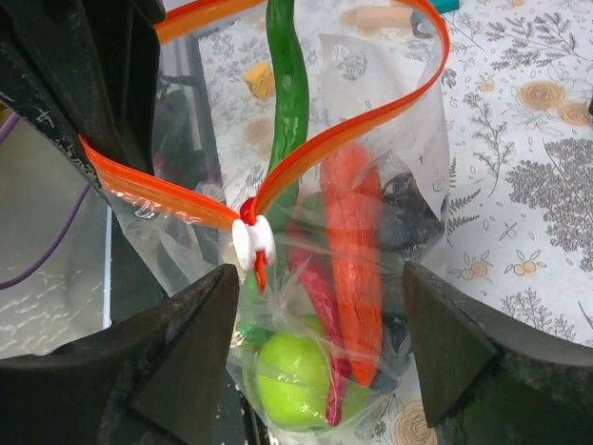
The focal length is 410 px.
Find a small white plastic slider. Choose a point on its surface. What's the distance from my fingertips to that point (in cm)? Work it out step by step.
Where the fingertips would meet: pixel (319, 271), depth ~ 14.9 cm
Small white plastic slider: pixel (251, 237), depth ~ 12.8 cm
Forward = object depth - fingertip depth = 12.8 - 14.9 = -2.1 cm
Right of the fingertips ~ -2.1 cm
Down from the fingertips ~ -1.3 cm
Straight-line distance = sqrt(forward**2 + right**2 + down**2) = sqrt((-2.1)**2 + (-2.1)**2 + (-1.3)**2) = 3.2 cm
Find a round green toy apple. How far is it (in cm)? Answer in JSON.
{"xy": [293, 375], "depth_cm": 25.0}
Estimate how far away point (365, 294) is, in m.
0.238
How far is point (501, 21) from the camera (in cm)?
47.0
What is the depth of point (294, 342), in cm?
25.3
